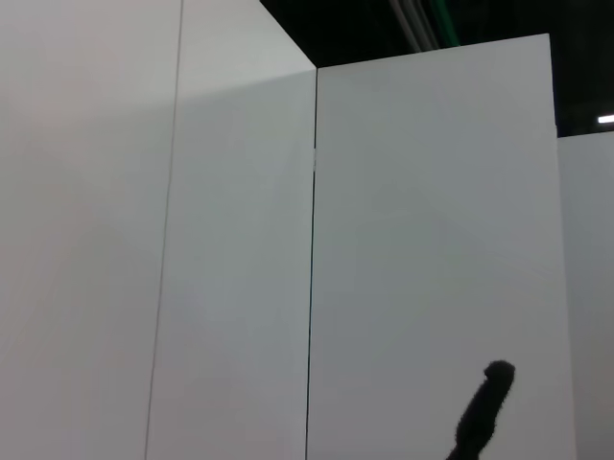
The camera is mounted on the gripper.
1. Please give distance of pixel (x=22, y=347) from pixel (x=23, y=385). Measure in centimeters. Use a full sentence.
The straight-line distance between pixel (x=22, y=347) and pixel (x=23, y=385) is 3.0 centimetres.
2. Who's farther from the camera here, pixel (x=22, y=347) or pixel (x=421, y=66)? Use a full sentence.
Ranking pixel (x=22, y=347) and pixel (x=421, y=66) by depth, the farther comes out as pixel (x=421, y=66).
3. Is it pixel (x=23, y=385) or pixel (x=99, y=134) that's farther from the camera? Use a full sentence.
Between pixel (x=99, y=134) and pixel (x=23, y=385), the one that lies farther from the camera is pixel (x=99, y=134).
